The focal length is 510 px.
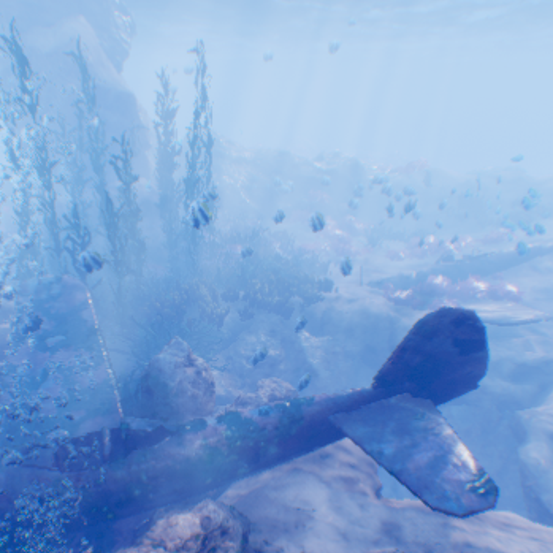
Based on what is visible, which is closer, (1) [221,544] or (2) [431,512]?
(1) [221,544]

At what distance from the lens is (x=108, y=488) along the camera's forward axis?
7271 mm

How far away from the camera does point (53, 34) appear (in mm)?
24451

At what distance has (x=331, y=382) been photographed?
1652 centimetres

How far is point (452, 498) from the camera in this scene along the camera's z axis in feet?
20.7

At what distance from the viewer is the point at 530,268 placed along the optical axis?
70.9 feet

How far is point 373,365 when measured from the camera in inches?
699

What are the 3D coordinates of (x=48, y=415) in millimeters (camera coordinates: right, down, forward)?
(-4703, 2883, 9689)

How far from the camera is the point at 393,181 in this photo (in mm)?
34873

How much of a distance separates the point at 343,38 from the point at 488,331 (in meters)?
41.1

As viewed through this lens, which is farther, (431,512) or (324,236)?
(324,236)

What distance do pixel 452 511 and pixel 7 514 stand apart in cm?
641

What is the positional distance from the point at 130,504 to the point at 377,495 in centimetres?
423

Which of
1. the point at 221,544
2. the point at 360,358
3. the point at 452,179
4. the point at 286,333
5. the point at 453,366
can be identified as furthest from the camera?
the point at 452,179

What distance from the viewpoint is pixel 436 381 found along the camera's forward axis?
28.4ft

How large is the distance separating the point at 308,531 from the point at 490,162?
80.9 metres

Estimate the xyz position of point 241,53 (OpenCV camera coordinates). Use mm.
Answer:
(-4365, -24415, 61671)

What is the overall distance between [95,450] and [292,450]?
11.0ft

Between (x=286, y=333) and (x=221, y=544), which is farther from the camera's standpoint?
(x=286, y=333)

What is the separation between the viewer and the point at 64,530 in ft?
24.5

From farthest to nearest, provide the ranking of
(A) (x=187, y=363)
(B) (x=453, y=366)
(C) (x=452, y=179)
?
(C) (x=452, y=179)
(A) (x=187, y=363)
(B) (x=453, y=366)

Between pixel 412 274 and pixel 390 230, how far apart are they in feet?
36.0

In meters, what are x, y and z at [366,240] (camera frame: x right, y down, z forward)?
(4.64, -1.66, 28.24)
